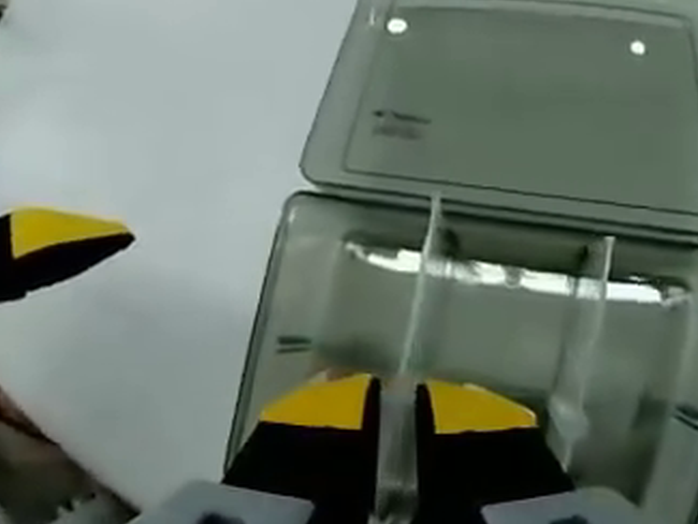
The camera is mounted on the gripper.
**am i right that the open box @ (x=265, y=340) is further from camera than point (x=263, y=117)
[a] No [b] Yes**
a

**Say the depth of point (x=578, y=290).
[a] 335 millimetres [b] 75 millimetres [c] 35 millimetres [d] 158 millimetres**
d

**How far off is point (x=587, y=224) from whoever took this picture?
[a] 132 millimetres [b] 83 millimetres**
a

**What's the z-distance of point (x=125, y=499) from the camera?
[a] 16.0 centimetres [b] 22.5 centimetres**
b

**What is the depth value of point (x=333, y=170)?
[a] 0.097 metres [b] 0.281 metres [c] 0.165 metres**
c

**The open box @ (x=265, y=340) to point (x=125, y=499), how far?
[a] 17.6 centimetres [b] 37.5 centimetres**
a

